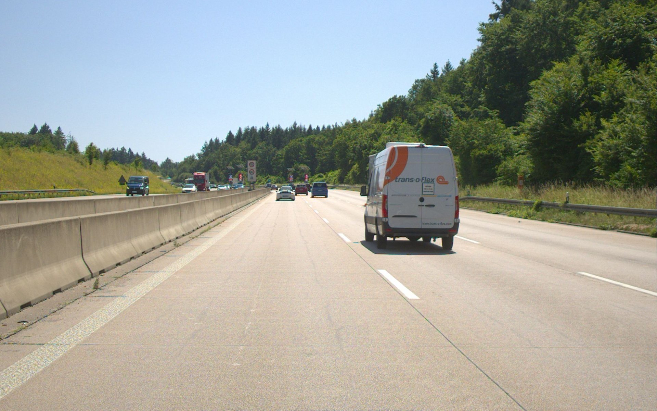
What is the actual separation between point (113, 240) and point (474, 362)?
39.6 ft

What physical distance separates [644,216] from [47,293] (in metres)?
35.9

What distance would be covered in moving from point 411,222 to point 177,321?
13.8m

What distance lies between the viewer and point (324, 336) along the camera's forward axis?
12.9 metres

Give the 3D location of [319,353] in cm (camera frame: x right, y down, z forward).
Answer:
(-7, 148, 1145)

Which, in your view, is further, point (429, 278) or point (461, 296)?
point (429, 278)

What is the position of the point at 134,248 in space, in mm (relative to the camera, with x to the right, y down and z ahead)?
(-3981, 970, 24289)

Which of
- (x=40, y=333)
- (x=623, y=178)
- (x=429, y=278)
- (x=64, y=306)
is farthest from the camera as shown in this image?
(x=623, y=178)

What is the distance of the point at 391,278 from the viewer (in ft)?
68.0

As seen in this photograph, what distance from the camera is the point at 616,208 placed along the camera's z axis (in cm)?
4907

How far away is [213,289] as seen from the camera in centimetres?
1839

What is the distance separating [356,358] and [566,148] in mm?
66615

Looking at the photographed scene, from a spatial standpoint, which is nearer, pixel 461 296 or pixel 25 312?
pixel 25 312

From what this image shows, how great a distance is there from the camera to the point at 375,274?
71.2 ft

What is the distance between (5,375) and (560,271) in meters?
15.2

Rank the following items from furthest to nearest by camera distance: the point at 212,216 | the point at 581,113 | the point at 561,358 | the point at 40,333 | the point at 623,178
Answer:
the point at 581,113 → the point at 623,178 → the point at 212,216 → the point at 40,333 → the point at 561,358

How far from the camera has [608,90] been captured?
244ft

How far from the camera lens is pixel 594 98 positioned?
74.2 m

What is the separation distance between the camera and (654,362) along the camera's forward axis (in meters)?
11.0

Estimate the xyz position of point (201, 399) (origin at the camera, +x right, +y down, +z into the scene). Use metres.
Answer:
(-0.94, 1.48, 8.80)

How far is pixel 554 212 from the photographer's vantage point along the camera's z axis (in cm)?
5708

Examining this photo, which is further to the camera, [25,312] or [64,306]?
[64,306]

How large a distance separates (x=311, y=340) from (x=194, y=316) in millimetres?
2832
